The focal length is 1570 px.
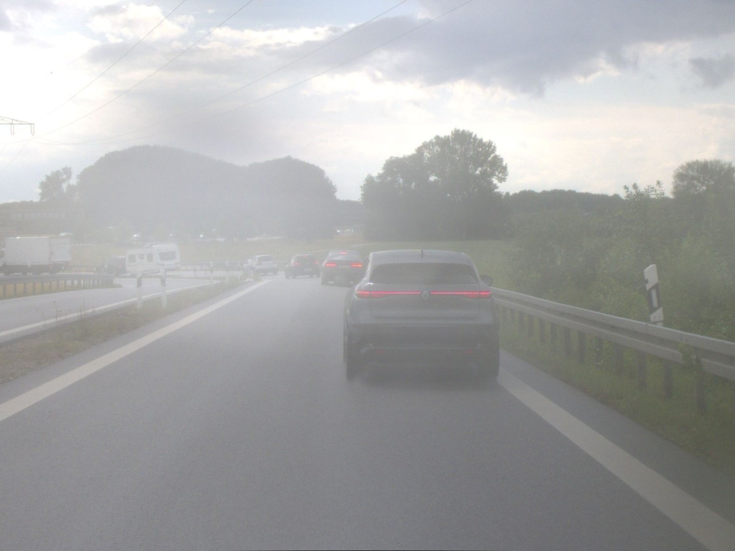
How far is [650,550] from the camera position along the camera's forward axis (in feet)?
26.5

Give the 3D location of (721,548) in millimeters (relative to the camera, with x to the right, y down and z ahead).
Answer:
(1825, 1397, 8120)

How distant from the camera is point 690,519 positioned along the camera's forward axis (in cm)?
894

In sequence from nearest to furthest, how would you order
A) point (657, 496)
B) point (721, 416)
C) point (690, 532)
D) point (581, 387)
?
point (690, 532)
point (657, 496)
point (721, 416)
point (581, 387)

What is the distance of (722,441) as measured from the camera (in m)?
12.7

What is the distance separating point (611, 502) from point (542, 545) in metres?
1.54

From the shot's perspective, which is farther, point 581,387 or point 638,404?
point 581,387

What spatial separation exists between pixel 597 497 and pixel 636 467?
1.51 meters

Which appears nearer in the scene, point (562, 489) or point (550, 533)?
point (550, 533)

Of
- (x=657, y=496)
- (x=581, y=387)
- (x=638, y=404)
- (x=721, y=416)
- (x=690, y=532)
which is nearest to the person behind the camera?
(x=690, y=532)

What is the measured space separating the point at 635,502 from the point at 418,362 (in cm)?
746

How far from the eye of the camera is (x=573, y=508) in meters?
9.35

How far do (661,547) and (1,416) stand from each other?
780cm

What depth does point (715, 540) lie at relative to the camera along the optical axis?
27.4 ft

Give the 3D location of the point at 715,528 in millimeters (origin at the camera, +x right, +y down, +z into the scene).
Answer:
(1889, 1369, 8572)

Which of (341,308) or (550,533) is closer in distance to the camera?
(550,533)

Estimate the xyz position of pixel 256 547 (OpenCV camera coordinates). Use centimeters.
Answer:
(-56, 137, 800)

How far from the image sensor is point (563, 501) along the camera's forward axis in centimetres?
966

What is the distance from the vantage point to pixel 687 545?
818 centimetres

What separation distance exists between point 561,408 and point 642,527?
6587 millimetres

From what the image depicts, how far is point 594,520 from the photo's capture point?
892cm

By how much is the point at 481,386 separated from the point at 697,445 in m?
4.57

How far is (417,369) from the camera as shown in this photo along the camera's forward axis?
16821 millimetres
